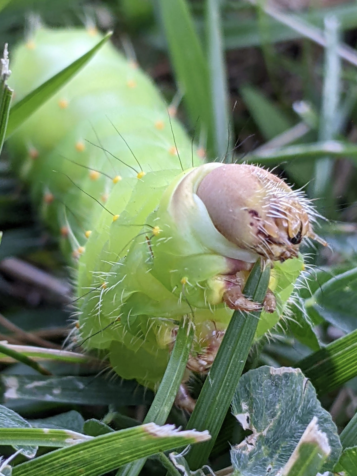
Q1. What's the range from the camera to the fuzzy leaf seen at (276, 420) in cm? A rough figure will do. Return JSON.
A1. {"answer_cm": 5}

Q2. I need the actual distance from the spot at (281, 386) to the spot at (304, 315), not the on-screen one. Measure in cm. A rough figure will do. Return JSON.
A2. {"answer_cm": 1}

Q3. Depth reading at the spot at (318, 312) in cm? A rough figure will do. Return JSON.
A3. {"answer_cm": 6}

Q4. From the camera, how far is the spot at (281, 386) in cm? A rough figure will do. Return JSON.
A4. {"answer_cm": 5}

Q5. does the camera sit more than 6 centimetres from the green leaf seen at (227, 368)
Return JSON.
A5. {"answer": false}

